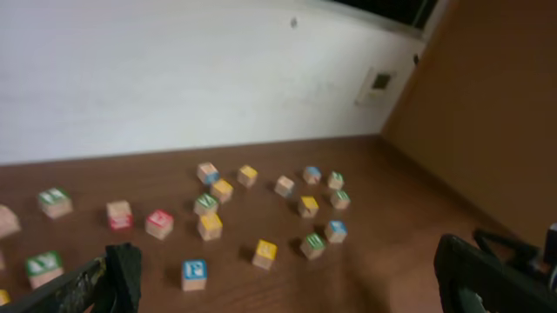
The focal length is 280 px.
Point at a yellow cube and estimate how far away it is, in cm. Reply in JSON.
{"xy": [221, 189], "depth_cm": 57.9}
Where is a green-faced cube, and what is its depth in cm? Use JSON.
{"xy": [45, 269], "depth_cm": 36.1}
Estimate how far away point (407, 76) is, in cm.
103.1
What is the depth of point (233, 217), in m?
0.566
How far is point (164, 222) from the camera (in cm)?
47.5
